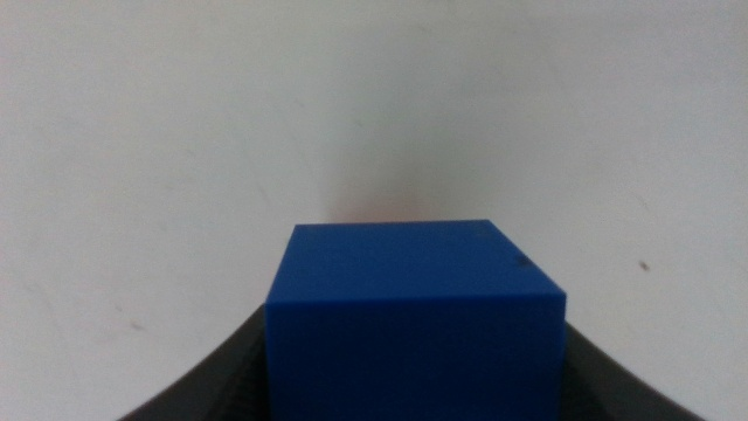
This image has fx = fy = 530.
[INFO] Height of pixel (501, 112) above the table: 0.0 cm.
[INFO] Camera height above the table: 25.8 cm.
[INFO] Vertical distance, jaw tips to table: 13.9 cm.
